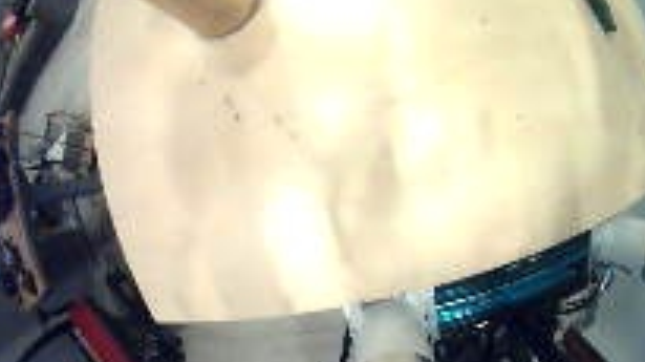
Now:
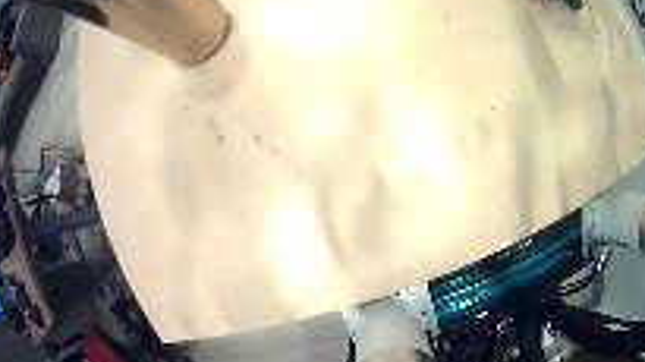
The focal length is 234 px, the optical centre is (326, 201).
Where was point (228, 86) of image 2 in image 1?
[250, 63]
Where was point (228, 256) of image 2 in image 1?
[232, 239]
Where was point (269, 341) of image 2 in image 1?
[260, 326]
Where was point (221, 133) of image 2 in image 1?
[238, 111]
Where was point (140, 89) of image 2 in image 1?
[157, 59]
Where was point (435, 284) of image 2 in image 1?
[441, 290]
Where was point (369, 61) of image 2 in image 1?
[401, 53]
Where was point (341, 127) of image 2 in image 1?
[365, 118]
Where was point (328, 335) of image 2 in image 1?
[320, 326]
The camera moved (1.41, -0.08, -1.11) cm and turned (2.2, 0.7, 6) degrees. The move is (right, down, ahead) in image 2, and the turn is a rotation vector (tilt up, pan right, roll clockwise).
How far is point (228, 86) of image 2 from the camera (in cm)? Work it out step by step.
In image 1: (250, 63)
Lens distortion: too large to triangulate
Depth ~ 27.7 cm
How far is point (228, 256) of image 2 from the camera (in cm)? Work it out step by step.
In image 1: (232, 239)
Lens distortion: small
Corrected for the turn = (232, 239) rotated by (-2.2, -0.7, -6) degrees = (233, 258)
Disparity in x = 233 - 228 = 5 px, too small to triangulate
Depth ~ 31.9 cm
